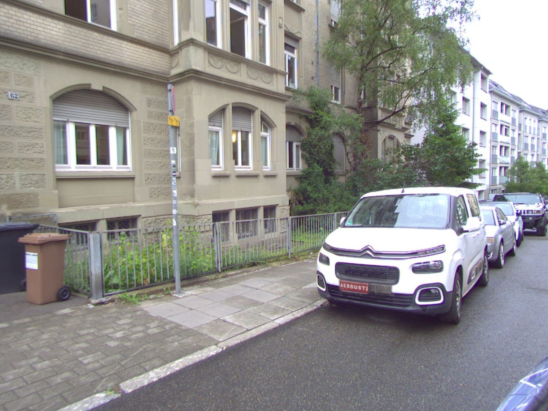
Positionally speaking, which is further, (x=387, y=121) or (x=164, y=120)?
(x=387, y=121)

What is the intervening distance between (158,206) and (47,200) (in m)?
2.87

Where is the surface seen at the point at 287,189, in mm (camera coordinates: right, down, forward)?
(442, -551, 12945)

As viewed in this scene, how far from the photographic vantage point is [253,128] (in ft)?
38.0

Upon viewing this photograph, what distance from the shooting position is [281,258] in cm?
871

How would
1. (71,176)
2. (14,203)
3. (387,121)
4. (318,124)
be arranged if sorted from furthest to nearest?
1. (387,121)
2. (318,124)
3. (71,176)
4. (14,203)

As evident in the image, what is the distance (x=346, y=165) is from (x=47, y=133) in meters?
14.7

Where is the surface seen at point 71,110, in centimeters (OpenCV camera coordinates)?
(-463, -209, 791)

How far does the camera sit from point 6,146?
22.0ft

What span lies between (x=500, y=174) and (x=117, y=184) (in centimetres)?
5571

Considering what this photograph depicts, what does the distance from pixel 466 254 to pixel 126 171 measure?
24.7 feet

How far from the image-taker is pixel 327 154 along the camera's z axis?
1691 centimetres

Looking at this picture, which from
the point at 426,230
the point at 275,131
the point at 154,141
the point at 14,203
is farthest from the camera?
the point at 275,131

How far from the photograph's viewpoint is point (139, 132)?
914 centimetres

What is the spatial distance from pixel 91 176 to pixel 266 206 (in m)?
5.60

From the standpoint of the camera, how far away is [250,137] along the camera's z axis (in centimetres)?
1164

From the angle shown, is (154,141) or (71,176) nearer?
(71,176)

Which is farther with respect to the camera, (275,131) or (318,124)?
(318,124)

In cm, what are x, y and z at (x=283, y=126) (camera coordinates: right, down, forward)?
(33, -261, 1257)

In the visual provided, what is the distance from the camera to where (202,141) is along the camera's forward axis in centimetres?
965

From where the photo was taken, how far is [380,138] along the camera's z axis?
19455 mm

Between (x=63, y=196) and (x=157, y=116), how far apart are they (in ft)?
10.6

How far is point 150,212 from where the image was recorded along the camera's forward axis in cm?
941
